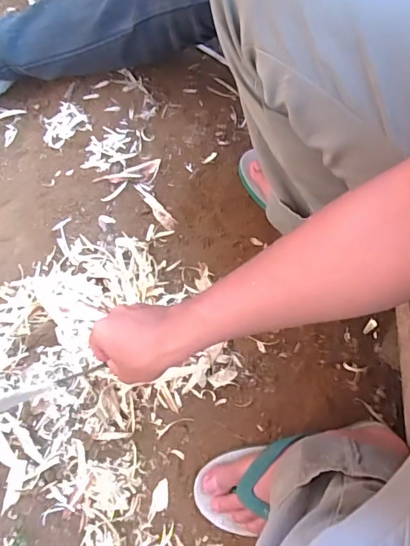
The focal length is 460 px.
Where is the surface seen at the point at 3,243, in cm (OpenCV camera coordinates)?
(-28.9, -4.6, 66.5)

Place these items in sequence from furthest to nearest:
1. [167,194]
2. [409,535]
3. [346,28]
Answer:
[167,194]
[346,28]
[409,535]

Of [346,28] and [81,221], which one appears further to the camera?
[81,221]

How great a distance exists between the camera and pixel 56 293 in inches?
24.72

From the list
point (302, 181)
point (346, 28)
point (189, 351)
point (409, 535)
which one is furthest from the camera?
point (302, 181)

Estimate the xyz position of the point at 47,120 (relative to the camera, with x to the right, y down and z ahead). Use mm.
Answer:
(-254, -250, 725)

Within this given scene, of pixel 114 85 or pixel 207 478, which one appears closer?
pixel 207 478

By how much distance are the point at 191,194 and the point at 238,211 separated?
0.07 m

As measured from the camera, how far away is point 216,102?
724 mm

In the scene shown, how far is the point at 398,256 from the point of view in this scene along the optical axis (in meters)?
0.30

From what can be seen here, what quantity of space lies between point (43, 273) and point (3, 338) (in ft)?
0.32

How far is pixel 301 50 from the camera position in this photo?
32.2 cm

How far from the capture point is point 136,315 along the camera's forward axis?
47.3 centimetres

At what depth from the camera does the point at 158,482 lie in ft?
2.04

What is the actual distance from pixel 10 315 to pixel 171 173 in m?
0.30

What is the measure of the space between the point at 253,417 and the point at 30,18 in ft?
2.11

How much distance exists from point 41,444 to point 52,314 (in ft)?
0.54

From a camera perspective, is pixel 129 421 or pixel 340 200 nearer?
pixel 340 200

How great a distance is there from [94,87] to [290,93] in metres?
0.46

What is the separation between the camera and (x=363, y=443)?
1.799 feet

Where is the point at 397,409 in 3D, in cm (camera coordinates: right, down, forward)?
(26.1, 18.2, 64.3)

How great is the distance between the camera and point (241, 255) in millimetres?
669

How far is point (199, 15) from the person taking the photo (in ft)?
1.71
